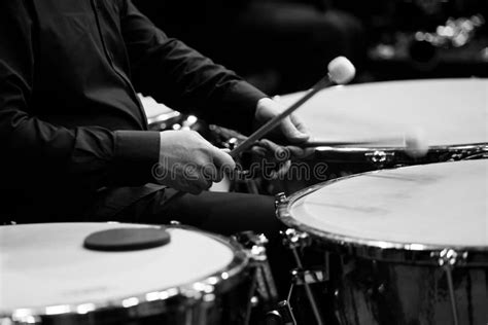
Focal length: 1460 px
Which is at a greater distance from the camera, the spot at pixel (453,169) or the spot at pixel (477,263)?
the spot at pixel (453,169)
Tell me the distance from the camera to the black felt mute pad at (127,239). No need to be exact.
about 1.9 m
Quick one: the spot at pixel (462,262) or the drumstick shaft at (353,143), which is farther out from the camera?
the drumstick shaft at (353,143)
